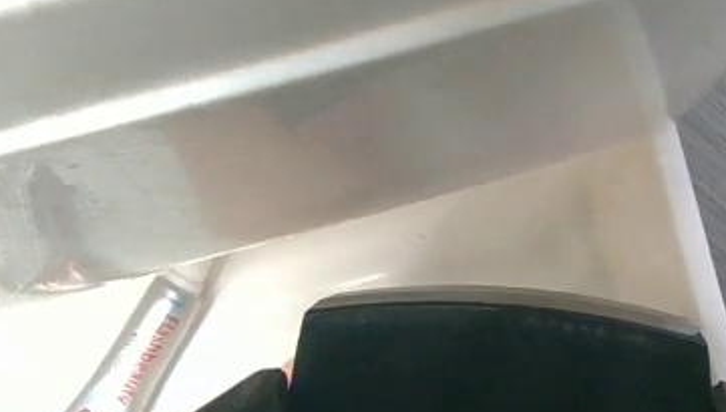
### Does the spot at (495, 67) or the spot at (93, 312) sit farther from the camera? Use a full sentence.
Between the spot at (495, 67) and the spot at (93, 312), the greater distance from the camera belongs to the spot at (93, 312).

### what depth is the spot at (475, 240) at
Use a full sentence.
From the lens, the spot at (475, 240) is about 8.5 inches away.

### Calculate the distance from the spot at (475, 240) to the spot at (550, 191). Use a full sentence.
The vector from the spot at (475, 240) to the spot at (550, 191) has a length of 0.9 inches.

